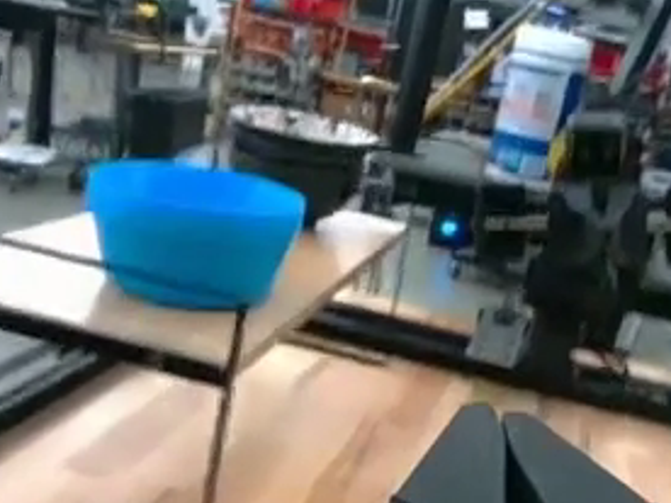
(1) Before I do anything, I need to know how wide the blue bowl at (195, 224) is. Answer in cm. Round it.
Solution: 10 cm.
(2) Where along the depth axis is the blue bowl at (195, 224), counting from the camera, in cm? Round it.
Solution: 42 cm.
